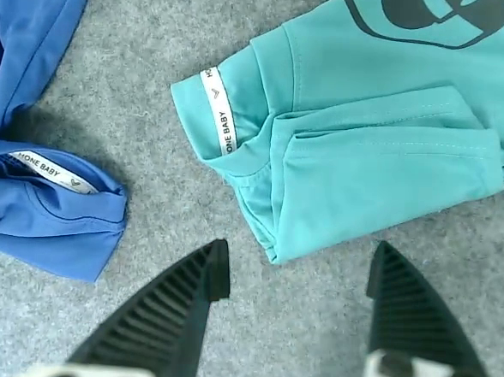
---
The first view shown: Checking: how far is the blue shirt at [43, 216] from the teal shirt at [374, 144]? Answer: 189 mm
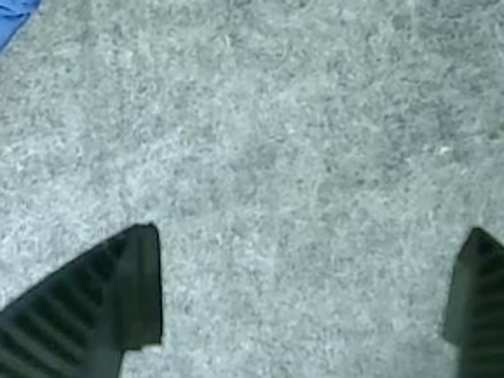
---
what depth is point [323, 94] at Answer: 206 mm
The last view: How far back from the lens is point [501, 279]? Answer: 121 mm
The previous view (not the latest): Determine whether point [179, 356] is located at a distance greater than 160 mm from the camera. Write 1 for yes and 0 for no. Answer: 0
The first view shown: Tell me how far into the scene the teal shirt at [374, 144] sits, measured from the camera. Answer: 213 mm
